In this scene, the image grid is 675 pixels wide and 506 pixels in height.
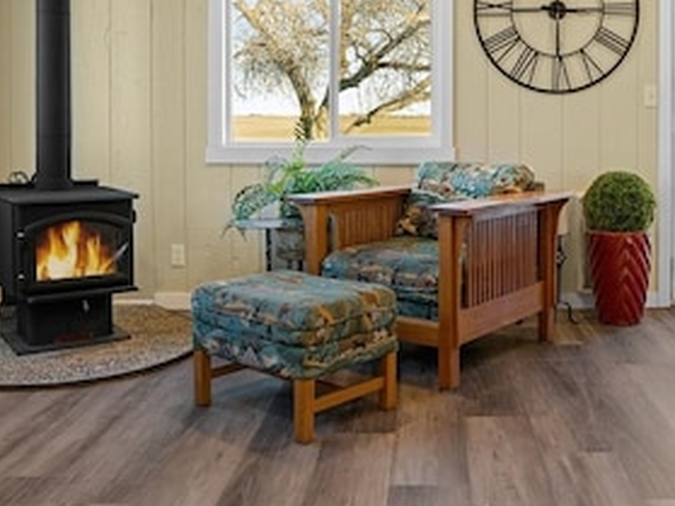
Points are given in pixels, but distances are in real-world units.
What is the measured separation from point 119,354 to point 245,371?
61cm

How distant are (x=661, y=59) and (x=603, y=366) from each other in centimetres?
182

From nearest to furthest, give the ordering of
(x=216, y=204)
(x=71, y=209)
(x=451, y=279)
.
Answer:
(x=451, y=279), (x=71, y=209), (x=216, y=204)

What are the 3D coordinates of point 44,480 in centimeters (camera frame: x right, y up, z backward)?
(-81, -63, -264)

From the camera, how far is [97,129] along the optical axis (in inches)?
186

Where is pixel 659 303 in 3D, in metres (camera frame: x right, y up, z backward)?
(1.78, -0.28, -4.46)

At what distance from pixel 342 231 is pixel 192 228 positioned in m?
1.35

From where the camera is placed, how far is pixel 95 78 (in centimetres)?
466

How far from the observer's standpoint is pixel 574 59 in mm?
4305

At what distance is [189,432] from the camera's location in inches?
116

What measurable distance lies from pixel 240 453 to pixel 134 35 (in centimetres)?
271

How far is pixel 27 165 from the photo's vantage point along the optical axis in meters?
4.84

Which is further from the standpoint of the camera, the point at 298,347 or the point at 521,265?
the point at 521,265

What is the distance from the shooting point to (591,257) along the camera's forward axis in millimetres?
4218

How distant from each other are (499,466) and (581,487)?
27cm

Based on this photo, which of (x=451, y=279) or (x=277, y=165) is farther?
(x=277, y=165)

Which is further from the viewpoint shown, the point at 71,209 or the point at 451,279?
the point at 71,209

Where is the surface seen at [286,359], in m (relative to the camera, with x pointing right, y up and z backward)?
(-0.15, -0.33, -2.77)

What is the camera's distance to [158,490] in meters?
2.52

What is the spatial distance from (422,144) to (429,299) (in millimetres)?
1411

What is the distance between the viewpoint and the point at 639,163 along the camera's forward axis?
14.3ft

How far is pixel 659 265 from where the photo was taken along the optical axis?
4.45 metres

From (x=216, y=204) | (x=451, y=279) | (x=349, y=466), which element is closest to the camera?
(x=349, y=466)
